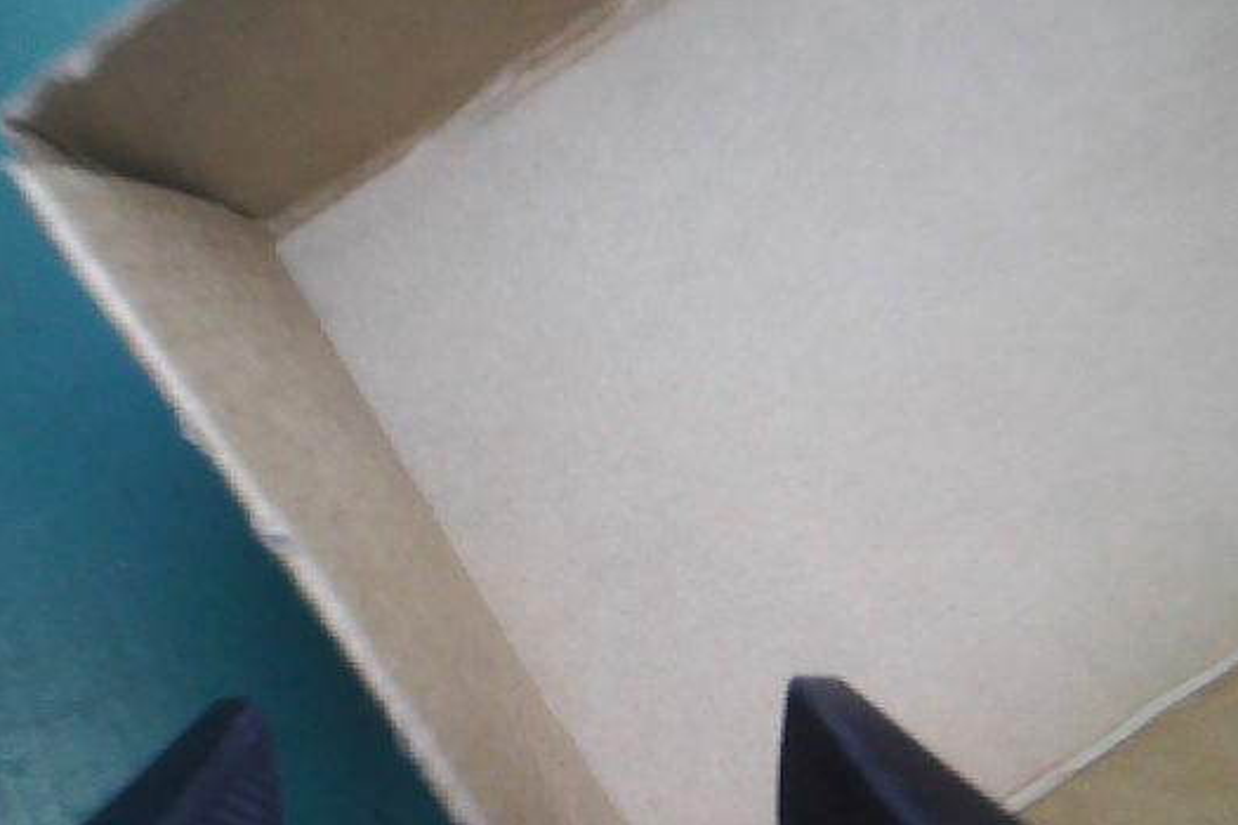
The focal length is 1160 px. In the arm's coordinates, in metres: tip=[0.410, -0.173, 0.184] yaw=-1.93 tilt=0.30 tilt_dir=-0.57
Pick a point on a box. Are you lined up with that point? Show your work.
Box: at (663, 338)
Spot straight below the gripper: (486, 584)
Gap right in the image ≈ 0.037 m
Gap up in the image ≈ 0.048 m
Image right, in the arm's axes = (cos(yaw), sin(yaw)) = (cos(-1.93), sin(-1.93)) = (-0.352, -0.936)
Image up, in the arm's axes = (-sin(yaw), cos(yaw)) = (0.936, -0.352)
Move = gap right * image right + gap up * image up = 0.037 * (-0.352, -0.936) + 0.048 * (0.936, -0.352) = (0.032, -0.052) m
Target = tip + move = (0.410, -0.173) + (0.032, -0.052) = (0.442, -0.225) m
Distance to move = sqrt(0.032^2 + (-0.052)^2) = 0.061 m
Lined up (within 0.02 m)? 0.061 >= 0.02, so no
